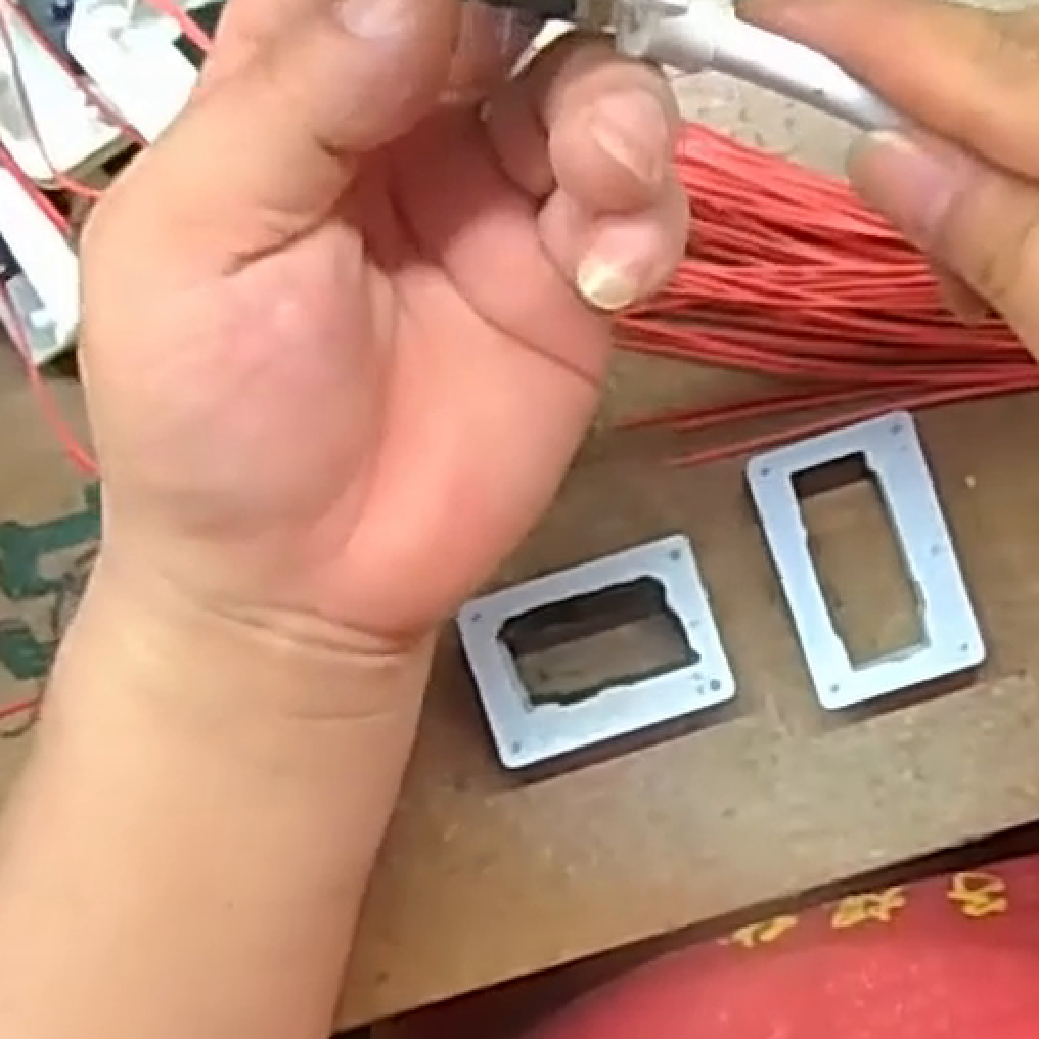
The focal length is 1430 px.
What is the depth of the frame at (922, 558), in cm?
33.4
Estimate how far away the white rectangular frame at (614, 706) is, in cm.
33.5
